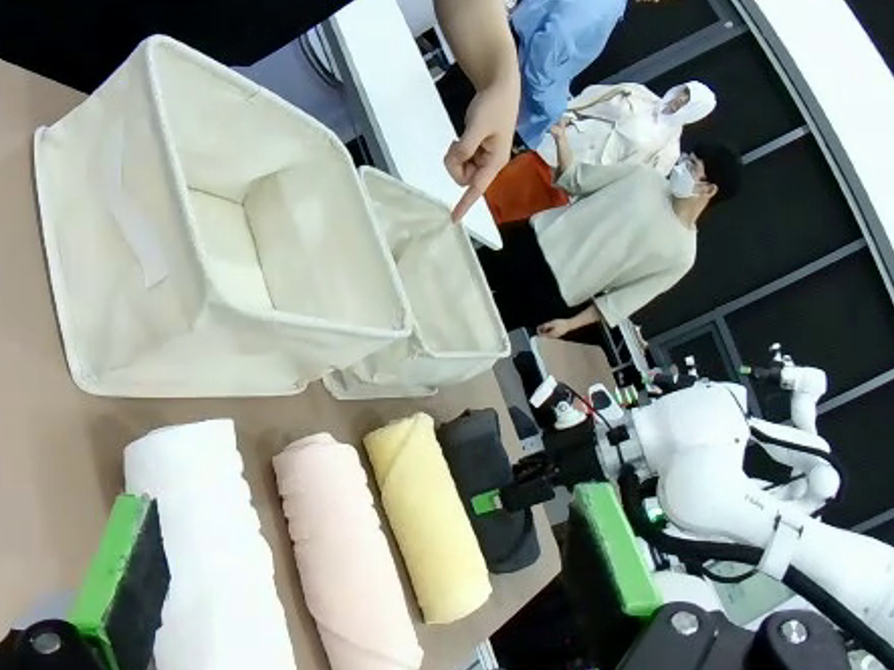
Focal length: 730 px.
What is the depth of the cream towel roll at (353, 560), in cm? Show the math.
Real span ≈ 7.6 cm
Endpoints: (300, 577), (391, 549)
Apparent span = √((391 − 300)² + (577 − 549)²) = 95 px
Distance from the camera = focal length × real span / apparent span = 730 × 7.6 / 95 = 58.4 cm
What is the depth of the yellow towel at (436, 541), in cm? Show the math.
Real span ≈ 20.9 cm
Endpoints: (393, 422), (463, 615)
Apparent span = √((463 − 393)² + (615 − 422)²) = 205 px
Distance from the camera = focal length × real span / apparent span = 730 × 20.9 / 205 = 74.4 cm
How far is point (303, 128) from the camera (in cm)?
65.5
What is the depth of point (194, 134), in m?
0.591
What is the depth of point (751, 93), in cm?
350.9
